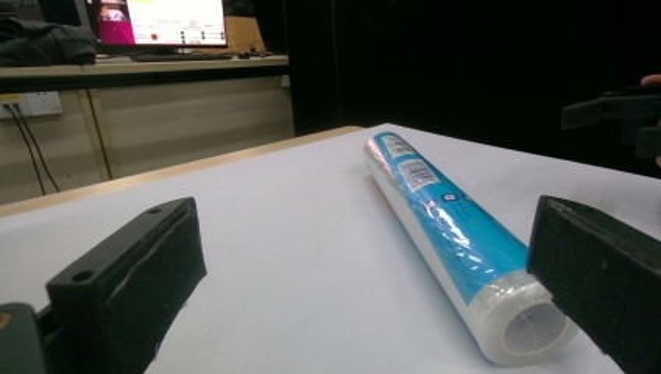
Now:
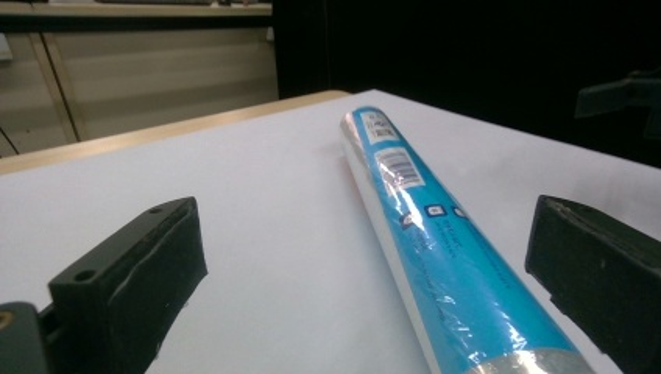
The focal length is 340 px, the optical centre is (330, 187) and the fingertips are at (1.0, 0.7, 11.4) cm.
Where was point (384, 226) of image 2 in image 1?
[409, 215]
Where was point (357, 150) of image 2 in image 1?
[381, 164]
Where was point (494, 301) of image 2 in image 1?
[501, 250]
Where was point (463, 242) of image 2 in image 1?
[473, 215]
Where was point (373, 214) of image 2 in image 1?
[399, 209]
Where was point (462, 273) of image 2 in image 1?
[473, 232]
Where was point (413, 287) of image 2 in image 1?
[436, 248]
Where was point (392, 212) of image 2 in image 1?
[415, 203]
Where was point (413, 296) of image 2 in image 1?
[438, 255]
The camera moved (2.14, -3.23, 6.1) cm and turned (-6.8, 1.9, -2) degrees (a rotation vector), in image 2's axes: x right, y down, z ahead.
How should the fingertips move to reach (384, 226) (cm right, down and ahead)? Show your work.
In image 1: (409, 215)
Lens distortion: small
With the camera's turn undone = (409, 215) rotated by (6.8, -1.9, 2) degrees = (397, 177)
Disparity in y = 177 - 226 = -49 px
Pixels from centre = 177 - 187 = -10 px
Depth = (focal length * move down - pixels from centre * move ahead) / disparity = (340 * (-3.23) - (-10) * 6.1) / (-49) = (-1098.2 - (-61)) / (-49) = -1037.2 / (-49) = 21.2 cm
Right of the camera = (x - centre x) * depth / focal length = (384 - 330) * 21.2 / 340 = 3.4 cm
Down from the camera = (y - centre y) * depth / focal length = (226 - 187) * 21.2 / 340 = 2.4 cm
From the fingertips = (right, down, depth) - fingertips = (3.4, 2.4, 21.2) - (1.0, 0.7, 11.4) = (2.4, 1.7, 9.8) cm
Between the fingers? no
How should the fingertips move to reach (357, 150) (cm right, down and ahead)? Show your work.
In image 1: (381, 164)
Lens distortion: small
With the camera's turn undone = (381, 164) rotated by (6.8, -1.9, 2) degrees = (372, 125)
Disparity in y = 125 - 150 = -25 px
Pixels from centre = 125 - 187 = -62 px
Depth = (focal length * move down - pixels from centre * move ahead) / disparity = (340 * (-3.23) - (-62) * 6.1) / (-25) = (-1098.2 - (-378.2)) / (-25) = -720 / (-25) = 28.8 cm
Right of the camera = (x - centre x) * depth / focal length = (357 - 330) * 28.8 / 340 = 2.3 cm
Down from the camera = (y - centre y) * depth / focal length = (150 - 187) * 28.8 / 340 = -3.1 cm
From the fingertips = (right, down, depth) - fingertips = (2.3, -3.1, 28.8) - (1.0, 0.7, 11.4) = (1.3, -3.8, 17.4) cm
Between the fingers? no
